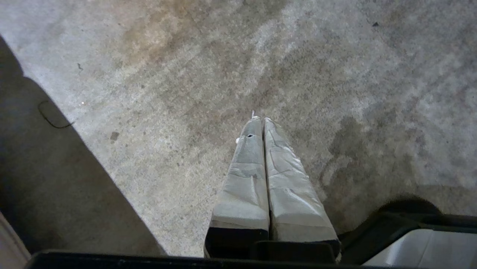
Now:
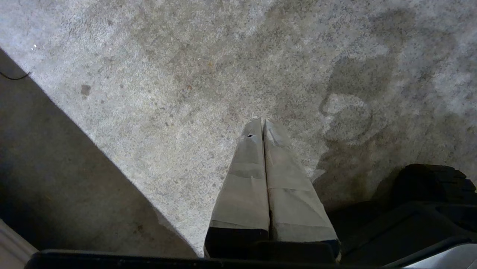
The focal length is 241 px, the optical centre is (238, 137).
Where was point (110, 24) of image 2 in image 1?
[143, 87]
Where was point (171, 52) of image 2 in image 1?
[187, 107]
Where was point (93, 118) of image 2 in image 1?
[116, 160]
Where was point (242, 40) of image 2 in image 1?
[240, 98]
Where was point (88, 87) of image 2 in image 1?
[117, 134]
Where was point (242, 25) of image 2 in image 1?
[241, 88]
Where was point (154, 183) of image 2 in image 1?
[161, 219]
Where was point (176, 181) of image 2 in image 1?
[182, 217]
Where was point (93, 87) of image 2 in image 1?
[121, 133]
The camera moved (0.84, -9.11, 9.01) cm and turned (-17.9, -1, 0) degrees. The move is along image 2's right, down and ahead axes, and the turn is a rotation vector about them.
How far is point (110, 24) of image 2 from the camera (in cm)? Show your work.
Same point in image 1: (143, 87)
Lens distortion: small
Without the rotation = (143, 87) rotated by (17.9, 1, 0) degrees = (136, 1)
Disparity in x = 136 - 110 = 26 px
Pixels from centre = 136 - 238 = -102 px
Depth = (focal length · move right - pixels from centre · move ahead) / disparity = (241 · 0.84 - (-102) · 9.01) / 26 = (202.44 - (-919.02)) / 26 = 1121.46 / 26 = 43.1 cm
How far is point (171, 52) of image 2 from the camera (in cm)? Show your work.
Same point in image 1: (187, 107)
Lens distortion: small
Without the rotation = (187, 107) rotated by (17.9, 1, 0) degrees = (187, 25)
Disparity in y = 25 - 52 = -27 px
Pixels from centre = 25 - 137 = -112 px
Depth = (focal length · move down - pixels from centre · move ahead) / disparity = (241 · (-9.11) - (-112) · 9.01) / (-27) = (-2195.51 - (-1009.12)) / (-27) = -1186.39 / (-27) = 43.9 cm
